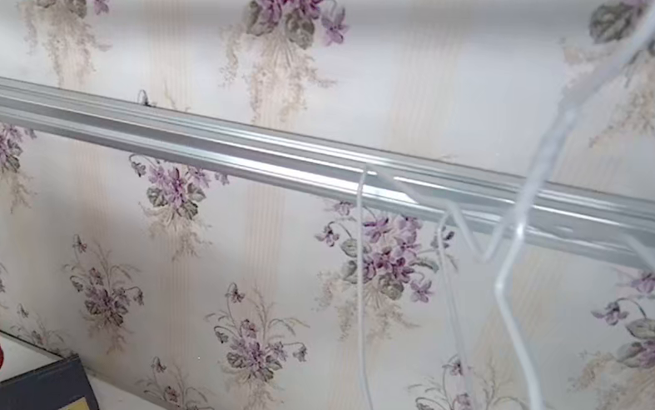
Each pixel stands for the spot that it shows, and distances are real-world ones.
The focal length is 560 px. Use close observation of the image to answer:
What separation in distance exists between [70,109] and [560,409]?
1.770ft

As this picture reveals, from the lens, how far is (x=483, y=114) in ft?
1.58

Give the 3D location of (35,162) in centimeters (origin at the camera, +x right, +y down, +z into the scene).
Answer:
(-33.5, -5.2, 60.5)

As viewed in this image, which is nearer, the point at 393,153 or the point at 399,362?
the point at 393,153

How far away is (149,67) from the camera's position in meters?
0.52

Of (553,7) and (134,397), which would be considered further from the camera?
(134,397)

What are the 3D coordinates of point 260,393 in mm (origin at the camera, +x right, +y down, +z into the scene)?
(-80, 217, 678)

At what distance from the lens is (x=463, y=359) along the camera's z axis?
1.919 ft

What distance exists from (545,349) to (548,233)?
5.43 inches

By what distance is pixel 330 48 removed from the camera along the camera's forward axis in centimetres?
48.1

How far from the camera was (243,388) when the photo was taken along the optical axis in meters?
0.68

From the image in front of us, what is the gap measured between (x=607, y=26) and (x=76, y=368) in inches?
25.77

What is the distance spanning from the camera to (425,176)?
491mm

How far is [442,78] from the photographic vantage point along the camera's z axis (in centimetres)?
47.6

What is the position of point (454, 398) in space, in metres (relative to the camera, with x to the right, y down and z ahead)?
(0.127, 0.189, 0.616)

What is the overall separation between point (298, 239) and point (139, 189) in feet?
0.58

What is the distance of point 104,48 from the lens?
1.704 feet

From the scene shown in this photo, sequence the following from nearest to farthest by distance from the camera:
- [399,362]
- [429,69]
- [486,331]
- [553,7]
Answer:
[553,7], [429,69], [486,331], [399,362]

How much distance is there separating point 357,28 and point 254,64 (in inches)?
3.40

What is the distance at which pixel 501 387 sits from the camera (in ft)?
1.96

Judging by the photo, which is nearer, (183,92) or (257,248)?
(183,92)

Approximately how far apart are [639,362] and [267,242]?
1.088 feet

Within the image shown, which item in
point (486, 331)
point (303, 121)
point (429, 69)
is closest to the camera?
point (429, 69)
